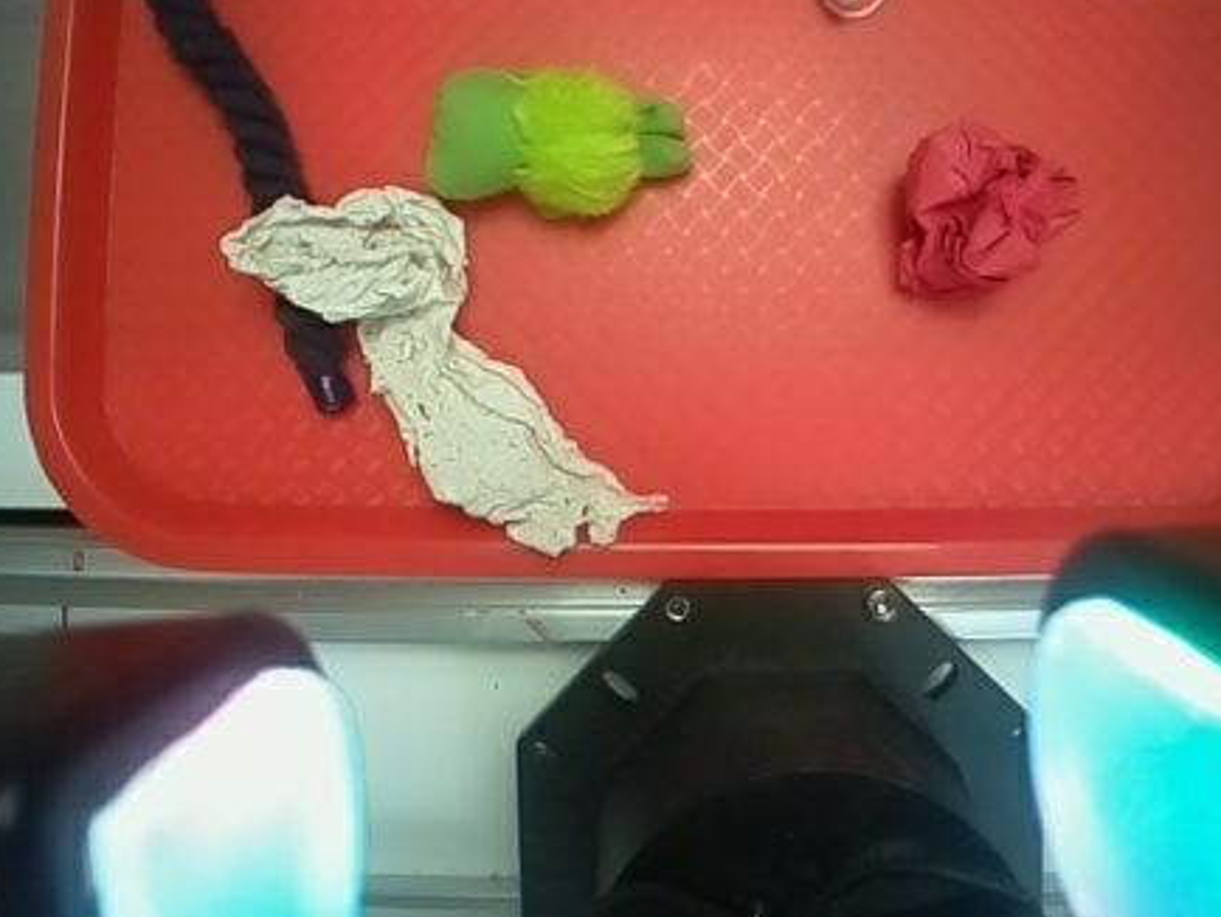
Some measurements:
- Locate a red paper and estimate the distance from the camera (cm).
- (980, 209), 26 centimetres
